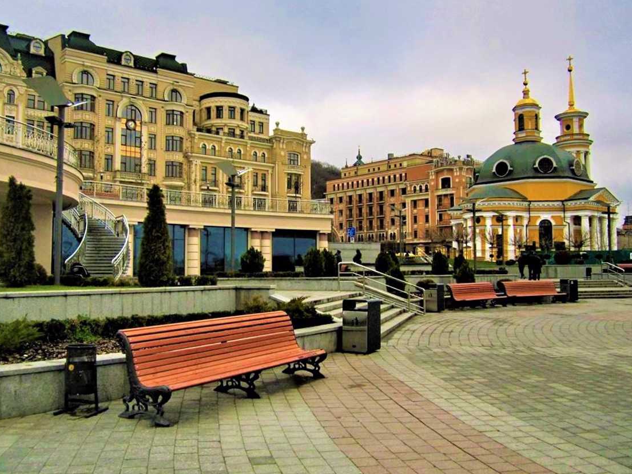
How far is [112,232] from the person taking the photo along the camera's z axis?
74.4ft

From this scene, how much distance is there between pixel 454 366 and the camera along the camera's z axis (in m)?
9.46

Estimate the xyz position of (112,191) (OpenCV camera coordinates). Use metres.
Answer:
(-10.54, -2.35, 28.03)

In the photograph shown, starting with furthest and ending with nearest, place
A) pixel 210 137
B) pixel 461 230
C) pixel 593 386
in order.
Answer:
1. pixel 461 230
2. pixel 210 137
3. pixel 593 386

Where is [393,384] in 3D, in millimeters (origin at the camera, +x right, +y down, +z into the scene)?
(1108, 2114, 7941)

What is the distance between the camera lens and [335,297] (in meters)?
16.4

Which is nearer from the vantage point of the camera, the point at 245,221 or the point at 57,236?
the point at 57,236

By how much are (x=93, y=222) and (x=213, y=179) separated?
42298mm

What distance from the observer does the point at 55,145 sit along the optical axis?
16.7 m

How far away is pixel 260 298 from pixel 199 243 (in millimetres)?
20336

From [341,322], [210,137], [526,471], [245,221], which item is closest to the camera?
[526,471]

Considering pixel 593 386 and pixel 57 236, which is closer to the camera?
pixel 593 386

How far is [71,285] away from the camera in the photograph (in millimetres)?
13381

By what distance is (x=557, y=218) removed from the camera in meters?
78.9

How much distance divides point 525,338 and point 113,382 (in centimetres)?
955

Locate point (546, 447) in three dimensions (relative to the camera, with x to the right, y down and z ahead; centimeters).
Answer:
(225, 206, 548)

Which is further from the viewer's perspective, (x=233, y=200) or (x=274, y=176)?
(x=274, y=176)

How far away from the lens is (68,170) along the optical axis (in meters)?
16.7

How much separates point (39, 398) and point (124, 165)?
55097 millimetres

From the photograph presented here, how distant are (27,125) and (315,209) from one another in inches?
881

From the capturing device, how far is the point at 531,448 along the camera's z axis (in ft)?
17.9

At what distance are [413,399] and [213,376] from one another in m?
2.62

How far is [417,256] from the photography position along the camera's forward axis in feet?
182
